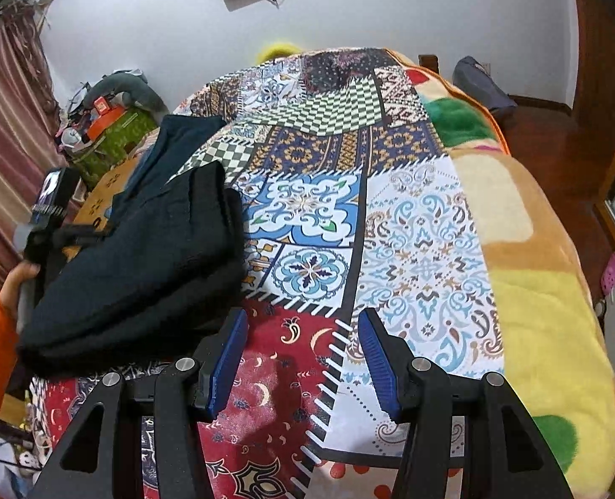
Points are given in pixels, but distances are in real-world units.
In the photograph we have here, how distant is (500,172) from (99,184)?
4.041ft

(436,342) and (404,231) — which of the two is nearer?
(436,342)

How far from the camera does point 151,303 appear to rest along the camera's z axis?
0.480ft

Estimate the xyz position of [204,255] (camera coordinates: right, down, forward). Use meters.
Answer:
(-0.063, 0.004, 0.150)

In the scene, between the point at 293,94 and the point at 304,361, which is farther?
the point at 293,94

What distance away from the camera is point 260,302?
19.3 centimetres

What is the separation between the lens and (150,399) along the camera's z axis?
0.060 meters

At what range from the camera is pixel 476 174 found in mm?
208

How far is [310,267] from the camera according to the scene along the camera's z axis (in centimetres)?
21.7

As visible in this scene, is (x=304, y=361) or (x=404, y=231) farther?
(x=404, y=231)

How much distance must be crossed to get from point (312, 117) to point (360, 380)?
1.529ft

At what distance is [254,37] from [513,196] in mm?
1558

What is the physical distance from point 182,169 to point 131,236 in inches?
11.21

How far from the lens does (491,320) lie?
0.127 metres

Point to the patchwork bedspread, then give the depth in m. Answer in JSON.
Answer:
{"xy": [413, 233], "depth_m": 0.209}

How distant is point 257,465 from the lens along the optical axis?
0.105 meters

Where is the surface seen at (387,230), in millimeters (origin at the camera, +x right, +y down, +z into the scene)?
(71, -17, 225)

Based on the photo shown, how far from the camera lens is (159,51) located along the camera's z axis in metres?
1.083
